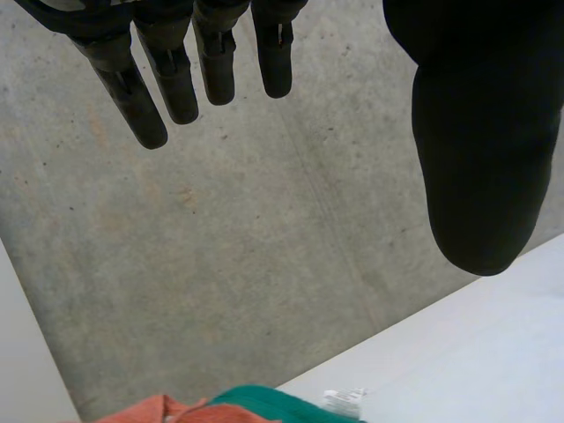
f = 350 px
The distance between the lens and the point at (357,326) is twenty-eight inches.
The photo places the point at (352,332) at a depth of twenty-eight inches.
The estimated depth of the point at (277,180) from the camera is twenty-seven inches.
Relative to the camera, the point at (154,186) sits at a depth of twenty-six inches.
